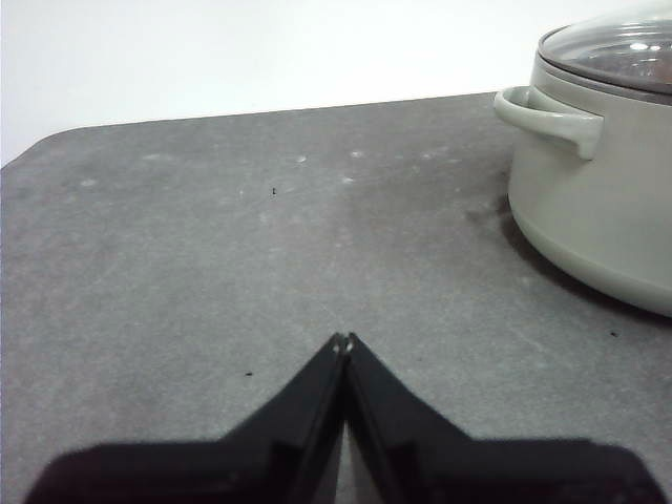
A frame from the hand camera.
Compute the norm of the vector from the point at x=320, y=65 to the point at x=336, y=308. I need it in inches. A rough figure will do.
around 19 inches
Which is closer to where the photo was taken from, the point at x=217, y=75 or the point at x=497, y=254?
the point at x=497, y=254
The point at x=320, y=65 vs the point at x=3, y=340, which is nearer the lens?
the point at x=3, y=340
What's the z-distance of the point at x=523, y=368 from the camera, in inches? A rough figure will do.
around 11 inches
